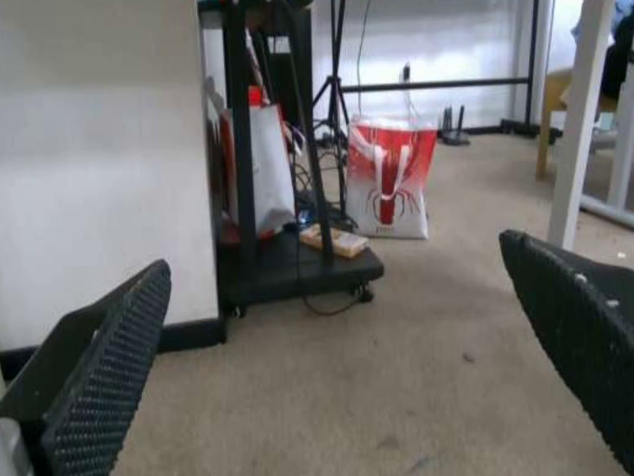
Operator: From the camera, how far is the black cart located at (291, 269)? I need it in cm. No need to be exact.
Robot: 100 cm.
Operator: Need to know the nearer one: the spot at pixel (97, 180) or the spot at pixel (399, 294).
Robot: The spot at pixel (97, 180) is closer.
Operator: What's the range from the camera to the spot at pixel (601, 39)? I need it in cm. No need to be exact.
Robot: Close to 81 cm.
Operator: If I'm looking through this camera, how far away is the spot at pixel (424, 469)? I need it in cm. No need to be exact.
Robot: It's 61 cm away.
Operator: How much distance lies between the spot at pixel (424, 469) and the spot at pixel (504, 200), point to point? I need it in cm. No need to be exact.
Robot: Around 138 cm, point to point.
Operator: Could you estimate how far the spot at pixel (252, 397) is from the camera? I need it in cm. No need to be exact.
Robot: Looks like 75 cm.
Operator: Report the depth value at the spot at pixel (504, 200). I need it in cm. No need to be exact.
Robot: The camera is 176 cm from the spot at pixel (504, 200).
